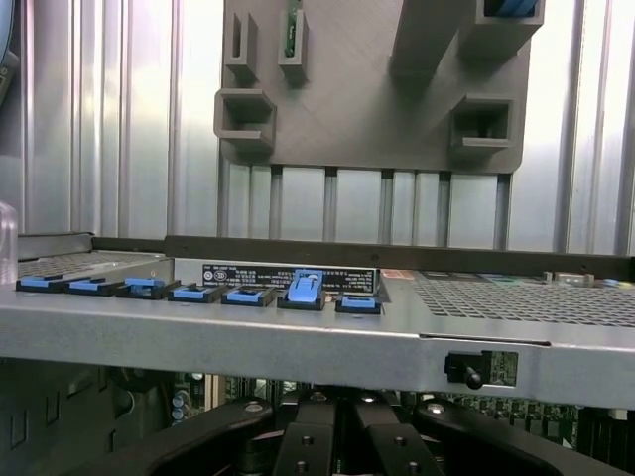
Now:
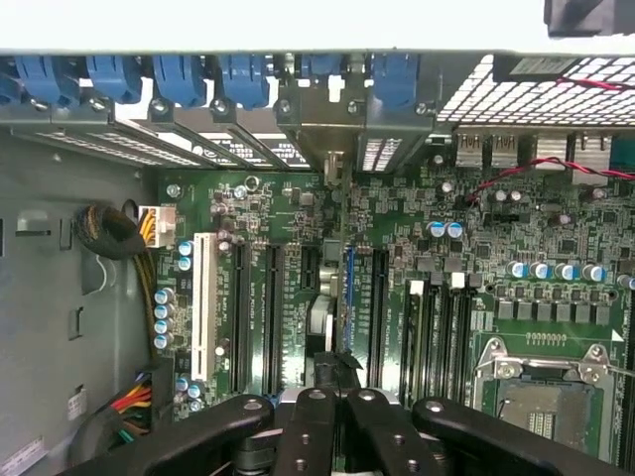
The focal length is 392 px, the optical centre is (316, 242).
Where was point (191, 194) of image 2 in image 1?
hidden
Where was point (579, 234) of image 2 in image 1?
hidden
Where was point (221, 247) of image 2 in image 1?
hidden
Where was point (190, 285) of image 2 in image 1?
[202, 390]
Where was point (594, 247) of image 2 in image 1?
hidden
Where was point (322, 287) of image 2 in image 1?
hidden
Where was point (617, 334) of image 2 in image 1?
[566, 445]
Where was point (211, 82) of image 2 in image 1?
hidden
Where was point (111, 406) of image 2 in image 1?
out of view
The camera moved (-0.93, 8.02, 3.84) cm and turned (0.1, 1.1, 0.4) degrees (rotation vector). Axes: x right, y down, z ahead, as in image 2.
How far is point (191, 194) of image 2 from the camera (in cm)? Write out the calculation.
Same point in image 1: hidden, so can't triangulate
Depth by eye ~ 23.5 cm
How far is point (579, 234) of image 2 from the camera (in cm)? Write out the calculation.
Same point in image 1: hidden, so can't triangulate
Depth by eye ~ 21.5 cm
